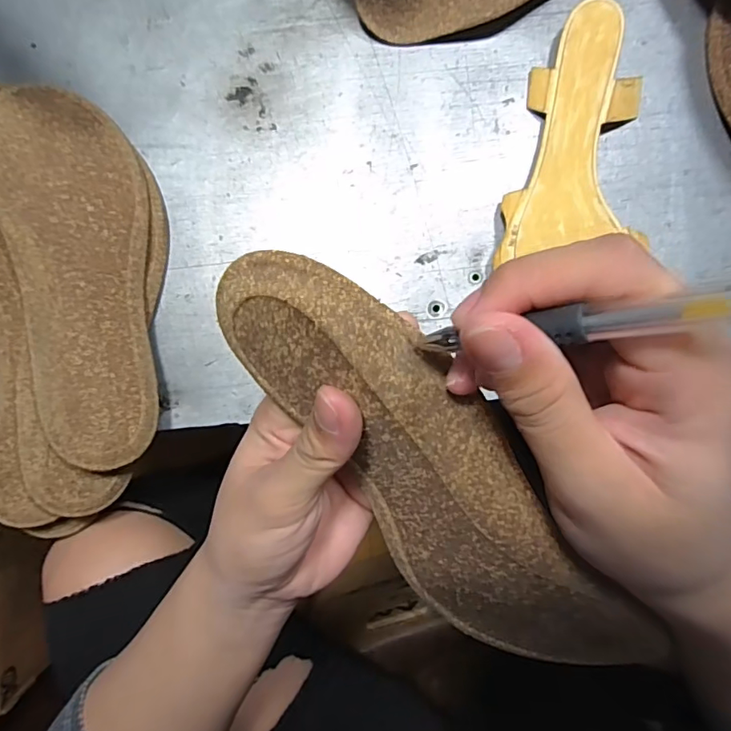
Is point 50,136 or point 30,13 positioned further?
point 30,13

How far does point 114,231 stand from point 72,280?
0.040 m

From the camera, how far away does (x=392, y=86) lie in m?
0.350

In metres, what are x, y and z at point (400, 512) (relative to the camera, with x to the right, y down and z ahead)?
(0.014, 0.060, 0.211)

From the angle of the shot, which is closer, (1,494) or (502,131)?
(1,494)

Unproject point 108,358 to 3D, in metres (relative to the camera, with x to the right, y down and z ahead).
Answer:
(-0.157, -0.004, 0.316)

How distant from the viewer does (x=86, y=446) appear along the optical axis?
11.75 inches

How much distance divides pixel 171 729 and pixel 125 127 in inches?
14.08

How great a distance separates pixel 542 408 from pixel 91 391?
27.0 cm

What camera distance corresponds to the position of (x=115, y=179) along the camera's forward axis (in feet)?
1.084

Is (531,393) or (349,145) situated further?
(349,145)

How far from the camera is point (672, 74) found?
34.7 cm

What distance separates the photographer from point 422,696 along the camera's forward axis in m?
0.533

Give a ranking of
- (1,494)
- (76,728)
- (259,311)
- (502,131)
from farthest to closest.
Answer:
(502,131) > (1,494) > (76,728) > (259,311)

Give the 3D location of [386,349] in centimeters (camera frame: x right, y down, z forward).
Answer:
(0.7, -0.5, 16.3)

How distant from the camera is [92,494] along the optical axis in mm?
314

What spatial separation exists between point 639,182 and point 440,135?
13.8cm

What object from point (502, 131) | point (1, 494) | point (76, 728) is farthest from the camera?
point (502, 131)

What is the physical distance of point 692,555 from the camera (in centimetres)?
14.4

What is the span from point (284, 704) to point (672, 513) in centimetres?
32.7

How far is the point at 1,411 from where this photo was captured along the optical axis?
315 mm

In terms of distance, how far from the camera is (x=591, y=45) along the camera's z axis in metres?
0.331

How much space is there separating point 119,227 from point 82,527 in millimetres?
193
